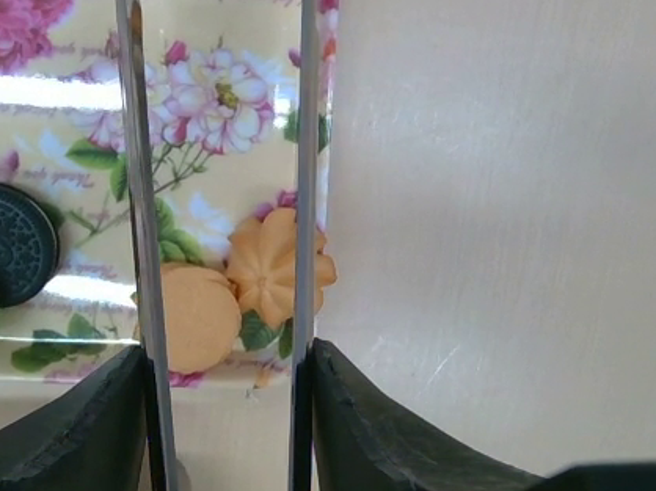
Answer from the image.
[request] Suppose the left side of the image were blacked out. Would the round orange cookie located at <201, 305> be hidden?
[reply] yes
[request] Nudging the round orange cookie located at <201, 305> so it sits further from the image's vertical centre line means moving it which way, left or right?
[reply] left
